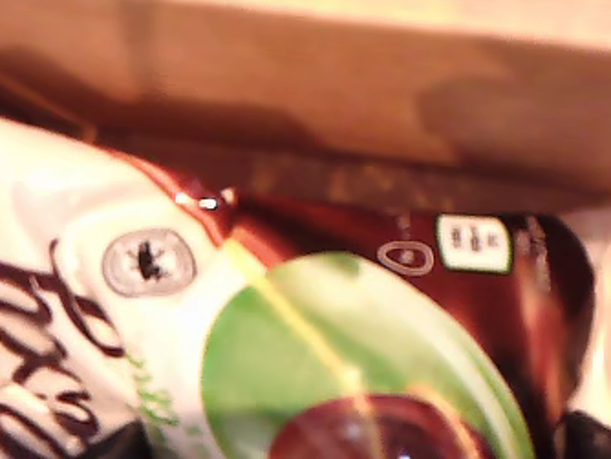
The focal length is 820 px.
- How far does the spot at (311,388) lie from the point of view of this shot? (Unit: centimetres) Reply in plain English.
- As far as I can tell, the spot at (311,388) is 10.9cm from the camera.
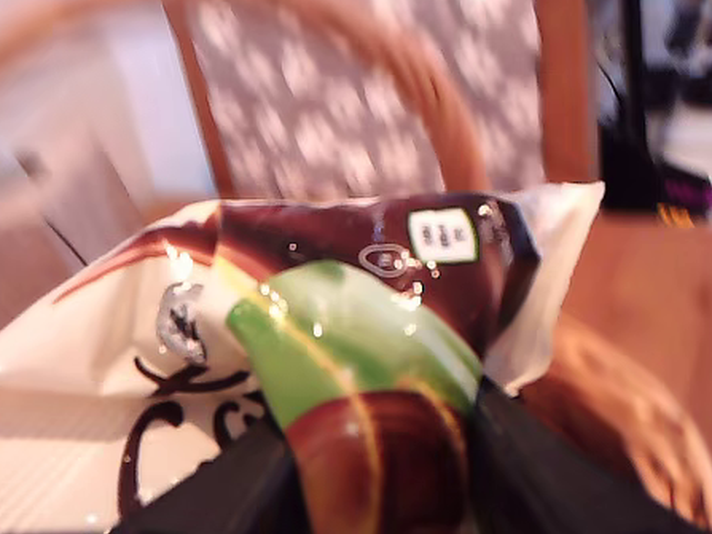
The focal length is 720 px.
- How far does the spot at (217,455) lie from the point of view of this shot? (Unit: centimetres) Reply in plain English.
- As far as I can tell, the spot at (217,455) is 10.1cm from the camera.
